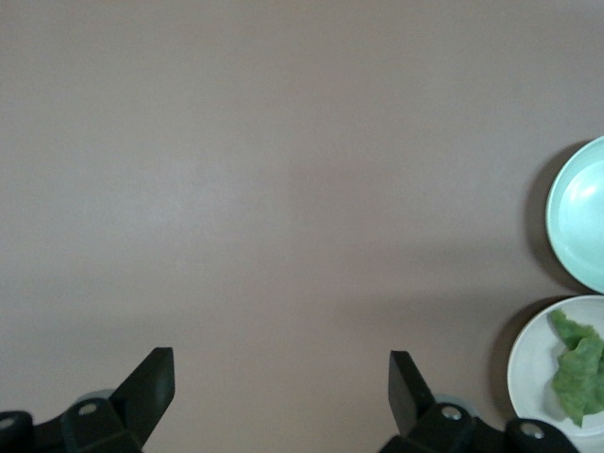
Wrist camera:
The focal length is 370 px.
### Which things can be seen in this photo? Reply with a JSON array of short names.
["mint-coloured dish", "white dish", "green leaf", "black gripper fingers", "plain pale surface"]

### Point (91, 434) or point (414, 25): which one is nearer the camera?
Point (91, 434)

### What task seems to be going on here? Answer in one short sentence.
The gripper seems to be handling food or dishes, though it isn't holding anything and the exact task isn't clear.

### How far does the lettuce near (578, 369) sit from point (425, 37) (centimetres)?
Approx. 44.3cm

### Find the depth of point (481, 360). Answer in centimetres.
Approx. 46.4cm

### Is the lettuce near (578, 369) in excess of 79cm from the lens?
Nope

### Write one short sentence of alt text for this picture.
A black gripper over a plain surface, with a mint dish and a white dish holding a leafy green at the right edge.

